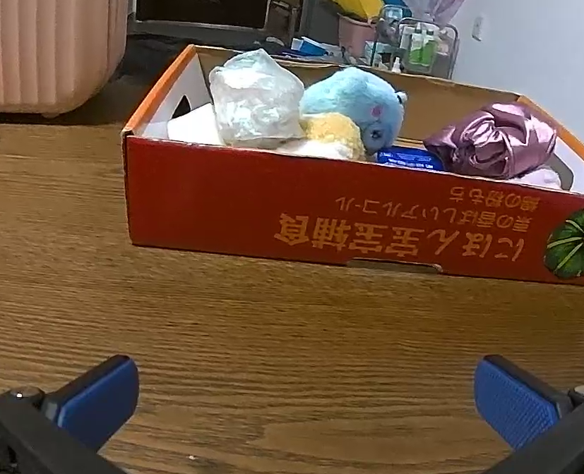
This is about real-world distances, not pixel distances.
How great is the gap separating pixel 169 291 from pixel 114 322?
38 millimetres

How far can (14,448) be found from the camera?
0.253 feet

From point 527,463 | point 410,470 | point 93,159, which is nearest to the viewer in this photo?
point 527,463

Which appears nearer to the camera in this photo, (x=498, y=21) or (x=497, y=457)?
(x=497, y=457)

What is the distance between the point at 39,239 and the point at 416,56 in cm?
177.5

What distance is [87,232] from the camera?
0.314 metres

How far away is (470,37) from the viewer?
5.837 feet

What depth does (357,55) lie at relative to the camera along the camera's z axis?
2514 millimetres

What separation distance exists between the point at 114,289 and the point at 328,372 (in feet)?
0.398

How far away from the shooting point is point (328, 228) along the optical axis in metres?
0.299

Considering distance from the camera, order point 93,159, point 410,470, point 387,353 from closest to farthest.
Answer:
point 410,470
point 387,353
point 93,159

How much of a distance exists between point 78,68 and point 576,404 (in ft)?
1.461

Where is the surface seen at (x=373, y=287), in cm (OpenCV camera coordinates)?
(4.7, 2.9, 30.3)

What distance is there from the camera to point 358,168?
0.276 metres

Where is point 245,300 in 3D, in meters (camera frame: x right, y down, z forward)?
(-0.025, 0.034, 0.280)

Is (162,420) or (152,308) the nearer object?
(162,420)

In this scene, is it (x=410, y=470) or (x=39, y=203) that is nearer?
(x=410, y=470)

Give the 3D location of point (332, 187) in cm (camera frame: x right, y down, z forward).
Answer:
(2.2, -2.7, 28.3)

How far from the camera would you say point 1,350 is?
0.221m

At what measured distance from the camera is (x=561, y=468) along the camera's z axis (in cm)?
6.7

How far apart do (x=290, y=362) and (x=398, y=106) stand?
0.765 ft

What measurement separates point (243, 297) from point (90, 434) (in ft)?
0.577

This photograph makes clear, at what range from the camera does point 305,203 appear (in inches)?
11.41
